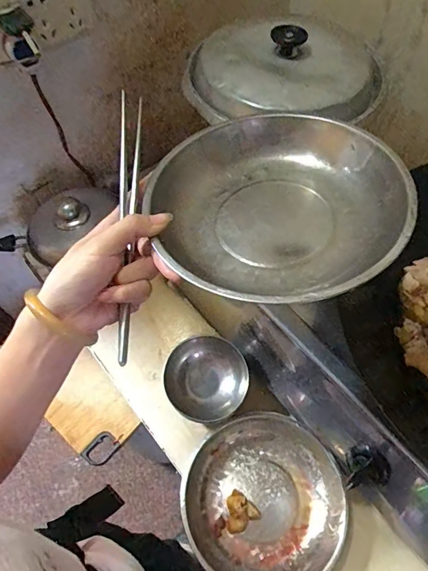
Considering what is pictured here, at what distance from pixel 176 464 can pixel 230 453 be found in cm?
7.6

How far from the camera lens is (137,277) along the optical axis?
30.3 centimetres

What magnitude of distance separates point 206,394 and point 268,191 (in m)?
0.315

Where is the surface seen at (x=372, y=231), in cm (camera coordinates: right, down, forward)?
(12.3, -4.2, 31.9)

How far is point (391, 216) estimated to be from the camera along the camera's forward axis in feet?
1.024

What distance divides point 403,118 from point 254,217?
56.9 centimetres

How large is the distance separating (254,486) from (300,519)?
0.225 ft

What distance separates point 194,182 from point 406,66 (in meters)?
0.558

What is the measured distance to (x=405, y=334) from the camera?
47.0 centimetres

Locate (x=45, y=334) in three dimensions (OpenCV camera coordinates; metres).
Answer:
(-0.122, 0.035, 0.299)

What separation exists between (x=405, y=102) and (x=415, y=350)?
508 millimetres

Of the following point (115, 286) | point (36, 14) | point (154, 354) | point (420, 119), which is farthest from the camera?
point (420, 119)

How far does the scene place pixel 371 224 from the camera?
325 mm

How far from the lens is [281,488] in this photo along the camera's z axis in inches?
21.61

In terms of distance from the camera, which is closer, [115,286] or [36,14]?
[115,286]

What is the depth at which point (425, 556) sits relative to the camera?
20.36 inches

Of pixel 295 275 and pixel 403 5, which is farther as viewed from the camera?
pixel 403 5

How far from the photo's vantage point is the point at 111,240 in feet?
0.950

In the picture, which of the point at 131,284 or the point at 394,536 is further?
the point at 394,536

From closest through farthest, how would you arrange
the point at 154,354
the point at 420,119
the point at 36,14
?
the point at 36,14, the point at 154,354, the point at 420,119

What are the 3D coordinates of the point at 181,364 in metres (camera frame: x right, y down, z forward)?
(-0.044, 0.106, 0.555)

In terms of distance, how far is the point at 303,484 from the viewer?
1.798ft

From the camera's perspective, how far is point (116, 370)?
64.6 centimetres
